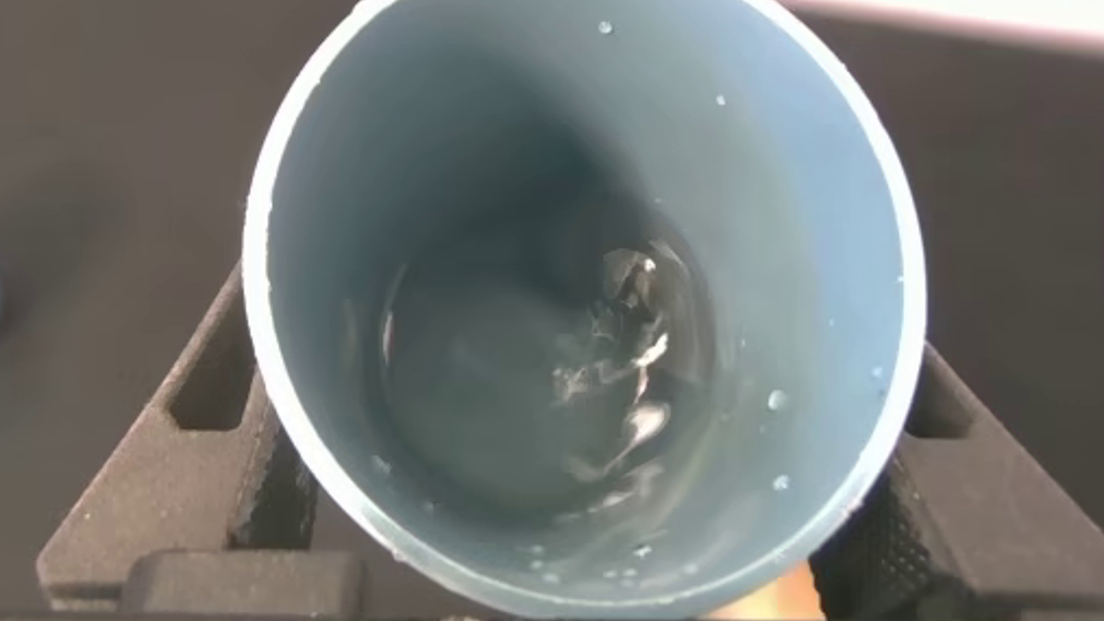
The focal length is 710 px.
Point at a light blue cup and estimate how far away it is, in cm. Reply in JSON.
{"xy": [538, 75], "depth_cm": 11.4}
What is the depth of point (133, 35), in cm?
45.3
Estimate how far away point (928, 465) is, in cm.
8.4
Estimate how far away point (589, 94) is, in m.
0.118
